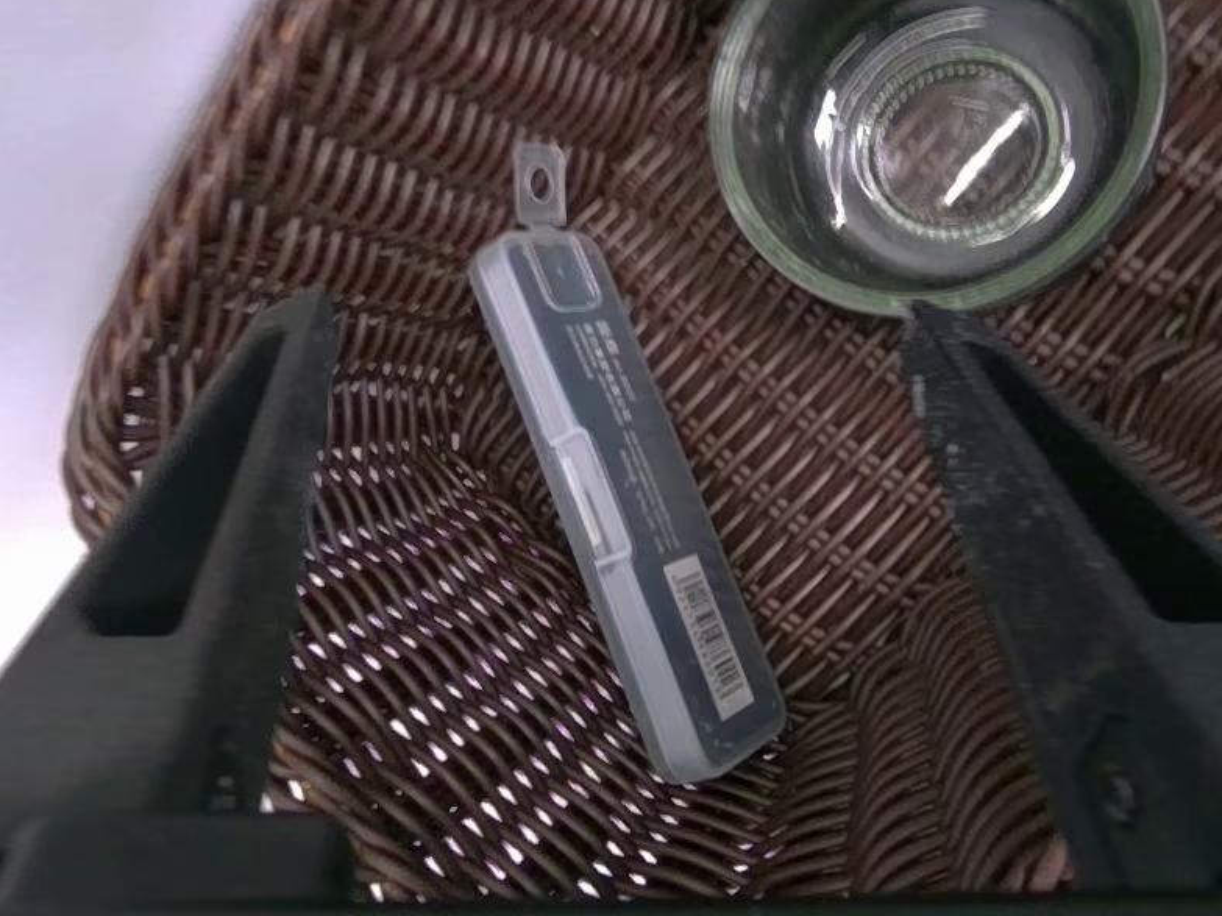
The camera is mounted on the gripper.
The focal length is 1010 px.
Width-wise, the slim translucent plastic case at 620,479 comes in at 31mm.
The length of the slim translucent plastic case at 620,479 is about 130mm.
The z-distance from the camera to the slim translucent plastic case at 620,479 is 224mm.
